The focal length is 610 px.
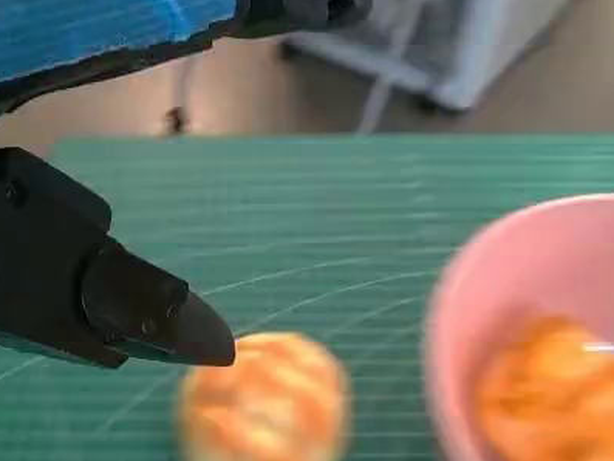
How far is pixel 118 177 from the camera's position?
1.356 feet

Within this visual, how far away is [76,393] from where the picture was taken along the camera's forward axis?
0.297m

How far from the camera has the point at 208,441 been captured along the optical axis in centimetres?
23.6

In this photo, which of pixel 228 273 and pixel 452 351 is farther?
pixel 228 273

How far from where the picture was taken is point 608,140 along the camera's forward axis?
47.9 cm

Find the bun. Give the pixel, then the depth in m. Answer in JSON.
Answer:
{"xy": [263, 423], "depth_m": 0.240}

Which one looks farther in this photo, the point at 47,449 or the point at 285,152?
the point at 285,152

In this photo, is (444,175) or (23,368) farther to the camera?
(444,175)

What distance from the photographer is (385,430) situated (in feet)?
0.985

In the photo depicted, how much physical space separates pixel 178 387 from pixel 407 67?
116.1 centimetres

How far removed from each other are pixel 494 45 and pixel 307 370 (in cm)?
118.4

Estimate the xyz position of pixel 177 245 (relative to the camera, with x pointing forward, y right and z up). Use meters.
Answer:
(0.373, -0.081, -0.009)

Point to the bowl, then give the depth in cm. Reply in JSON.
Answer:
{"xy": [562, 288], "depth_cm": 28.8}

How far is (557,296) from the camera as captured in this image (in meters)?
0.288

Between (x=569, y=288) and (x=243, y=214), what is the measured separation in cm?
19.7

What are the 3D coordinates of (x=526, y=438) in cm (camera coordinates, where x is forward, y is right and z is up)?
(24.7, 8.4, -8.0)

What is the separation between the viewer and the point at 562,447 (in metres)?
0.241

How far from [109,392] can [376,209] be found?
0.205 meters

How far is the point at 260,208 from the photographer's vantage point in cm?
40.3
